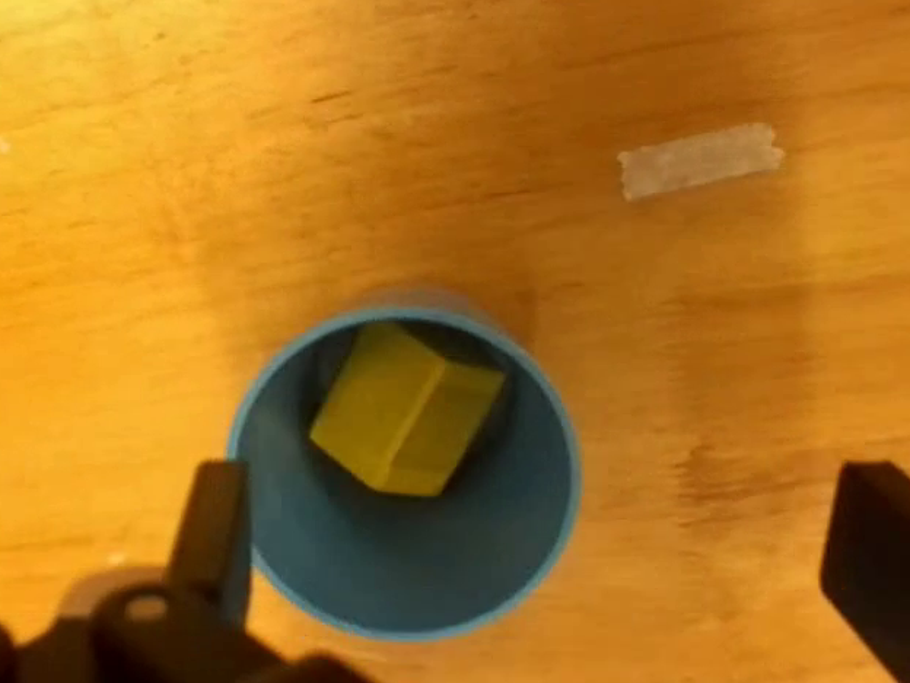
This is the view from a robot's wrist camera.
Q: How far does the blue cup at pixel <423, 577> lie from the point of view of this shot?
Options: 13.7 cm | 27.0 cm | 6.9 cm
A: 27.0 cm
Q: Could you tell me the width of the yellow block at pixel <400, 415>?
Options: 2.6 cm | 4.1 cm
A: 4.1 cm
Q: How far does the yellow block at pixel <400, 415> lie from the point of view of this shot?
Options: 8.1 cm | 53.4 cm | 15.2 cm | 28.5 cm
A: 28.5 cm
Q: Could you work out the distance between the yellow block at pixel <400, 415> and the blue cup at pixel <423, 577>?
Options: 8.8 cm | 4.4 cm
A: 4.4 cm
